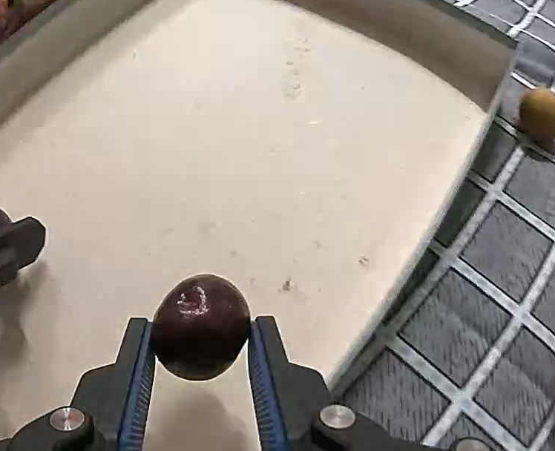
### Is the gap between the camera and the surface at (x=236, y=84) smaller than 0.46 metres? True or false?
True.

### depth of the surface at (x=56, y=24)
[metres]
0.203 metres.

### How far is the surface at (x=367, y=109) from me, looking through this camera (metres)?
0.207 metres.

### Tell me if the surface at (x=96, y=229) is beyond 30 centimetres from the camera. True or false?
False.

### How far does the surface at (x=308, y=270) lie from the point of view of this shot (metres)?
0.171 metres.

